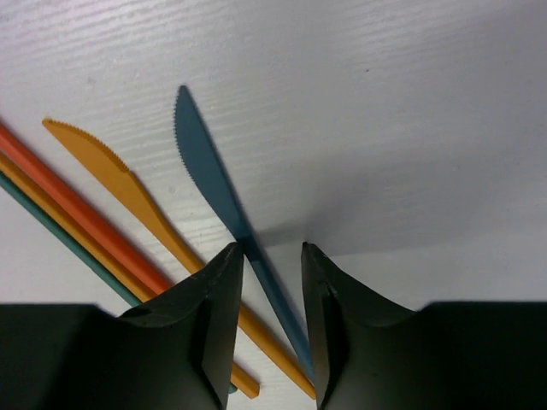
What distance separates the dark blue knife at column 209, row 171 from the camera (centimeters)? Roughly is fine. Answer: 14 cm
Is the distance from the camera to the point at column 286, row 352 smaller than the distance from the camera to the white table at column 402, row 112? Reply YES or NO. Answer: NO
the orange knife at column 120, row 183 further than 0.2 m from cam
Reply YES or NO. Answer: NO
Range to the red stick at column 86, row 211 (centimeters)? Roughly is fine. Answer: 15 cm
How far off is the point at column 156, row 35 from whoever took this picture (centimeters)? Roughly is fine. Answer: 12 cm
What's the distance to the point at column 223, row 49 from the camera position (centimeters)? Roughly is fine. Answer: 12 cm
